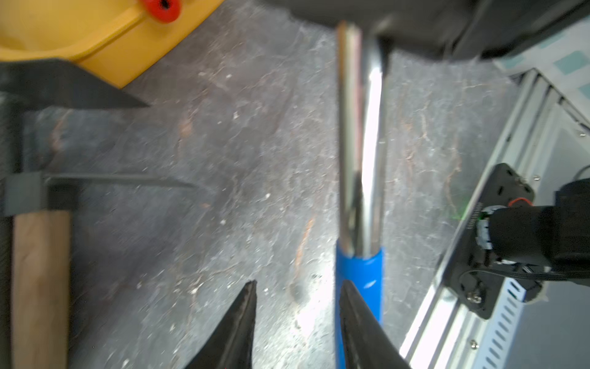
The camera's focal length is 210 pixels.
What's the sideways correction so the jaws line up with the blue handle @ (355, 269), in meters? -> 0.027m right
